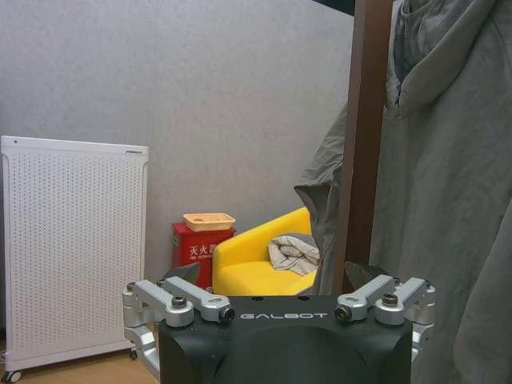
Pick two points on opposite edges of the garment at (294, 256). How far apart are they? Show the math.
Actual size ≈ 22.4 cm
Edge pixels: (294, 234), (294, 271)
Size in the image = 271 - 234 = 37 px
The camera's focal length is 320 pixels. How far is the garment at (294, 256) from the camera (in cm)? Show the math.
Distance = focal length * actual size / size in the image = 320 * 22.4 / 37 = 193.7 cm
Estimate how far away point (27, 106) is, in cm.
152.2
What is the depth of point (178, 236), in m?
1.850
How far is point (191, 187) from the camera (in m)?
1.970
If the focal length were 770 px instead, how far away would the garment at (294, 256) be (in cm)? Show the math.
Distance = focal length * actual size / size in the image = 770 * 22.4 / 37 = 466.2 cm
